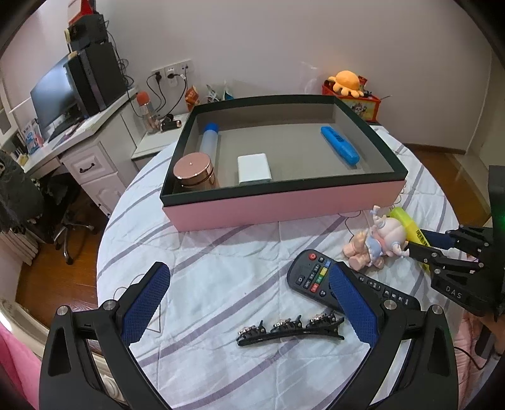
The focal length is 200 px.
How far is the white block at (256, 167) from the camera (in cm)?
25.3
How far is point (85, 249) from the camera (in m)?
1.033
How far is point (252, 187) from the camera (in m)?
0.177
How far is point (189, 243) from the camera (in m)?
0.206
